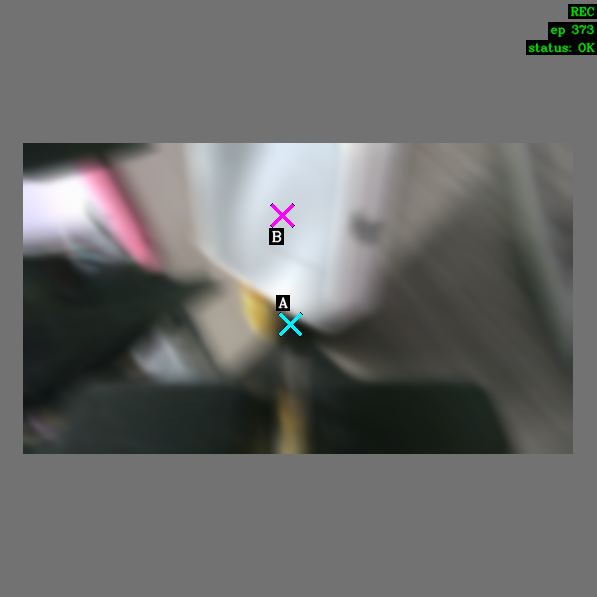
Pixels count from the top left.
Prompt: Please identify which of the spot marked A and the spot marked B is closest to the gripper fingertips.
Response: the spot marked A

